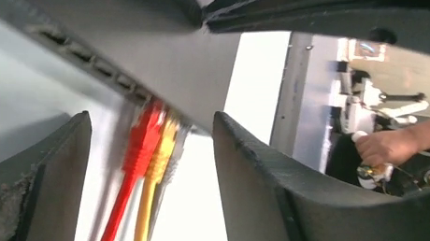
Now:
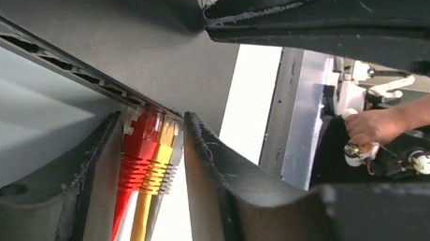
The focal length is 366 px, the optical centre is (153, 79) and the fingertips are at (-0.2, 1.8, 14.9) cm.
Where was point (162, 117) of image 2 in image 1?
[165, 112]
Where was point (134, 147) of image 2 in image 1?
[139, 138]
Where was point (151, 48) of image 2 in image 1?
[158, 42]
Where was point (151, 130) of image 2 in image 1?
[154, 124]
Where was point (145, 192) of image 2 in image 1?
[149, 180]
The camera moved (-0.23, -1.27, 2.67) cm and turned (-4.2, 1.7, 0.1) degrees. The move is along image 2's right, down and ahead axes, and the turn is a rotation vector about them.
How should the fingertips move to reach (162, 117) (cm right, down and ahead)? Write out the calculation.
In image 1: (165, 112)
Lens distortion: small
Without the rotation = (165, 112) rotated by (4.2, -1.7, -0.1) degrees = (154, 85)
Parallax in y = 85 - 117 = -32 px
Pixels from centre = 85 - 79 = 6 px
Depth = (focal length × move down - pixels from centre × move ahead) / parallax = (366 × (-1.27) - 6 × 2.67) / (-32) = (-464.82 - 16.02) / (-32) = -480.84 / (-32) = 15.0 cm
Right of the camera = (x - centre x) × depth / focal length = (162 - 153) × 15.0 / 366 = 0.4 cm
Down from the camera = (y - centre y) × depth / focal length = (117 - 79) × 15.0 / 366 = 1.6 cm
From the fingertips = (right, down, depth) - fingertips = (0.4, 1.6, 15.0) - (-0.2, 1.8, 14.9) = (0.6, -0.2, 0.1) cm
Is that point where the fingertips would close? yes
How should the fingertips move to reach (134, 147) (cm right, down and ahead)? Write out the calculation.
In image 1: (139, 138)
Lens distortion: small
Without the rotation = (139, 138) rotated by (4.2, -1.7, -0.1) degrees = (128, 111)
Parallax in y = 111 - 147 = -36 px
Pixels from centre = 111 - 79 = 32 px
Depth = (focal length × move down - pixels from centre × move ahead) / parallax = (366 × (-1.27) - 32 × 2.67) / (-36) = (-464.82 - 85.44) / (-36) = -550.26 / (-36) = 15.3 cm
Right of the camera = (x - centre x) × depth / focal length = (134 - 153) × 15.3 / 366 = -0.8 cm
Down from the camera = (y - centre y) × depth / focal length = (147 - 79) × 15.3 / 366 = 2.8 cm
From the fingertips = (right, down, depth) - fingertips = (-0.8, 2.8, 15.3) - (-0.2, 1.8, 14.9) = (-0.6, 1.0, 0.4) cm
Is that point where the fingertips would close? yes
